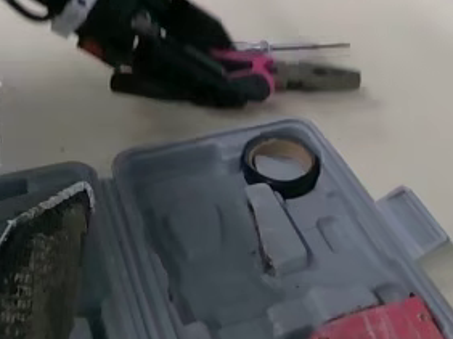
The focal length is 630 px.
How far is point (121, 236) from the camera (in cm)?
29.7
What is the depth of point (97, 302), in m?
0.27
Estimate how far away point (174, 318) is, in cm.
26.5
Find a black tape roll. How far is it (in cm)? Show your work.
Location: (281, 147)
Edge pixels: (244, 148), (316, 179)
Apparent span = √((316 − 244)² + (179 − 148)²) = 78 px
Actual span ≈ 4.5 cm
Distance = focal length × actual span / apparent span = 630 × 4.5 / 78 = 36.3 cm
